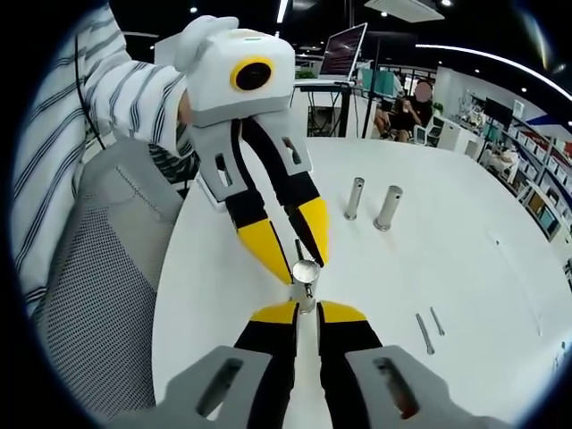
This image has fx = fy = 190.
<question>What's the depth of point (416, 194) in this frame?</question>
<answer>about 32.6 centimetres</answer>
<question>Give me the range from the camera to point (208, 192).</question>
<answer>about 11.4 centimetres</answer>
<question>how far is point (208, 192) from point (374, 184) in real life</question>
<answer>about 30.9 centimetres</answer>
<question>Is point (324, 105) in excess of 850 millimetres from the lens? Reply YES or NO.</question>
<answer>YES</answer>
